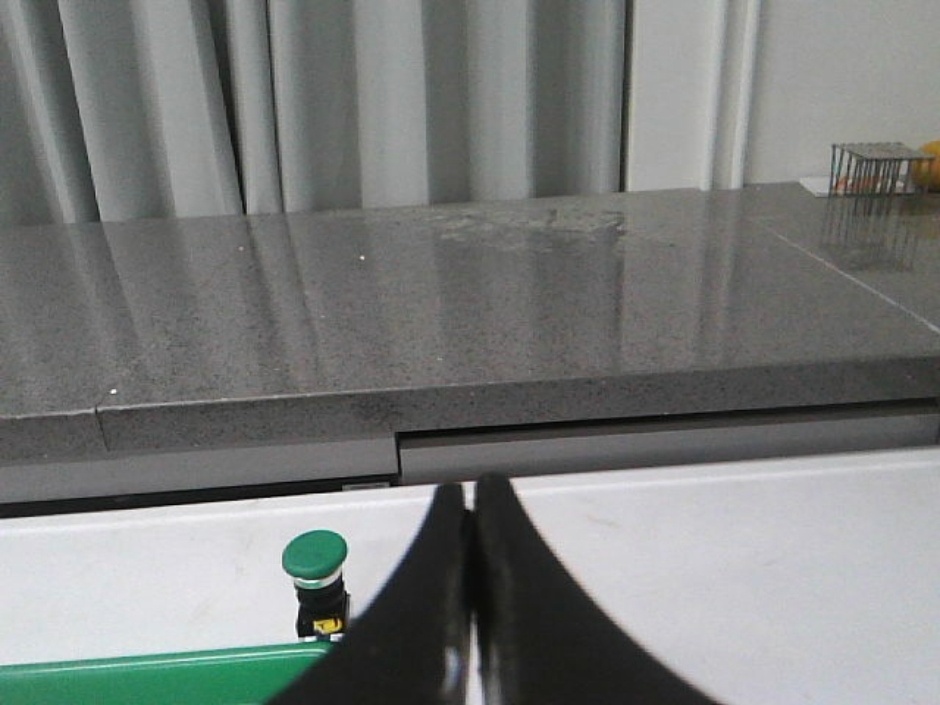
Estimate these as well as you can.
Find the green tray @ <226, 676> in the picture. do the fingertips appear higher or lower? higher
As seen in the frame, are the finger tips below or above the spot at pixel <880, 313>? below
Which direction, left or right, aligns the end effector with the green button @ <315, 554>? left
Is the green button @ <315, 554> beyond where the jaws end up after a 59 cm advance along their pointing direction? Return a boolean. false
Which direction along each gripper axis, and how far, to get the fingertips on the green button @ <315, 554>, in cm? left: 9.3, down: 20.0, forward: 25.7
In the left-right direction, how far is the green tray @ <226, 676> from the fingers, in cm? left: 14.3
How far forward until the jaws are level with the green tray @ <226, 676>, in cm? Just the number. 22.8
